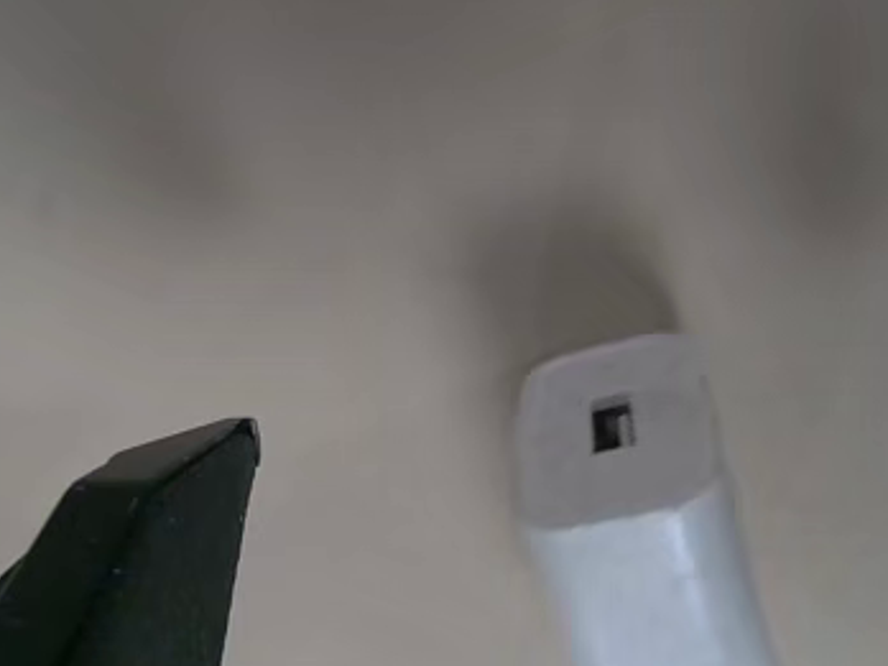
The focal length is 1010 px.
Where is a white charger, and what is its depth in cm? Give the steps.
Location: (649, 580)
Endpoints: (556, 604), (746, 556)
Span in pixels = sqrt((746 - 556)^2 + (604 - 556)^2) = 196 px
True span ≈ 2.0 cm
Distance = focal length * true span / span in pixels = 1010 * 2.0 / 196 = 10.3 cm
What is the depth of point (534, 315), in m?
0.12
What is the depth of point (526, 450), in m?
0.11
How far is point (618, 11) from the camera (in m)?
0.10
